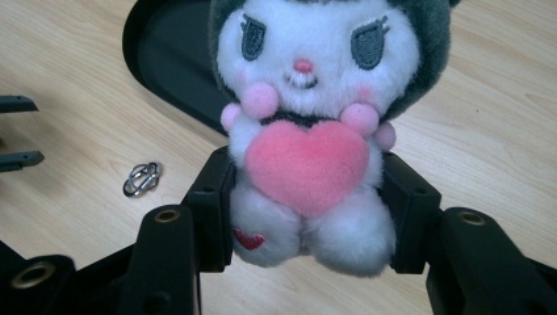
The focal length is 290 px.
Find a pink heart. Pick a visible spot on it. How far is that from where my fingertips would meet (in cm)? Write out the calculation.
Where the fingertips would meet: at (300, 174), depth ≈ 11.2 cm
Pink heart: at (306, 166), depth ≈ 7.0 cm
Ahead = object depth − fingertip depth = 7.0 − 11.2 = -4.2 cm
Right of the fingertips ≈ -0.2 cm
Down from the fingertips ≈ -0.4 cm
Straight-line distance = √(ahead² + right² + down²) = √((-4.2)² + (-0.2)² + (-0.4)²) = 4.2 cm
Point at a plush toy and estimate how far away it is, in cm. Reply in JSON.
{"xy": [327, 63], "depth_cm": 7.1}
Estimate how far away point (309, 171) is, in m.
0.070
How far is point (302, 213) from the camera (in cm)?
7.6
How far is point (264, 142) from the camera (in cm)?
7.4
